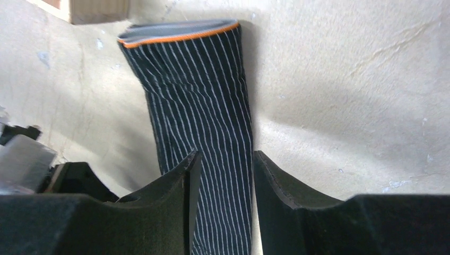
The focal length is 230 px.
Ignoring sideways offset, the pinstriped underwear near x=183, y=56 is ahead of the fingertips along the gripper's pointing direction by 4.5 centimeters.
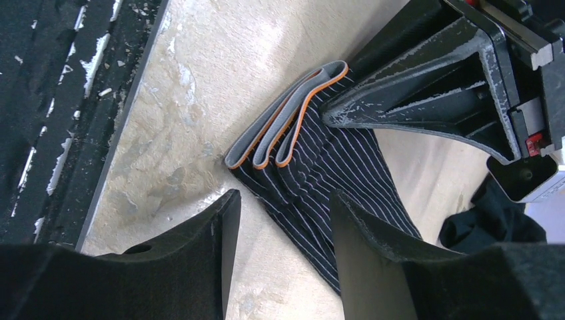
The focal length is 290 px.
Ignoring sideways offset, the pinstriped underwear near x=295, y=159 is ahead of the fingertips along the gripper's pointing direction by 2.1 centimeters.
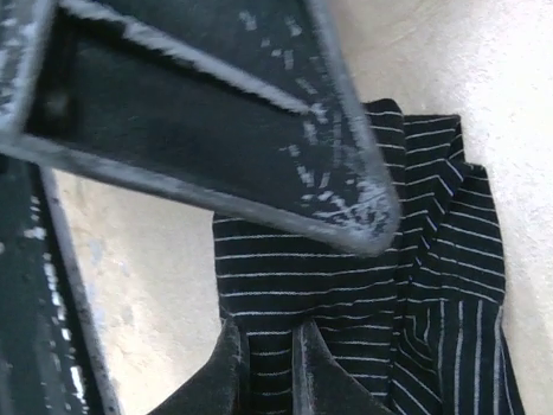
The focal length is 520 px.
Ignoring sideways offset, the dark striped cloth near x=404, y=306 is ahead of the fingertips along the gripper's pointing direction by 0.6 centimeters.
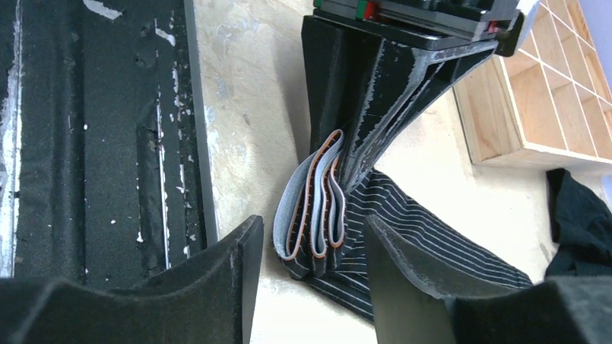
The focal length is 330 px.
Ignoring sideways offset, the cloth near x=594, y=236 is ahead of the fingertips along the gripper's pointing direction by 12.1 centimeters.
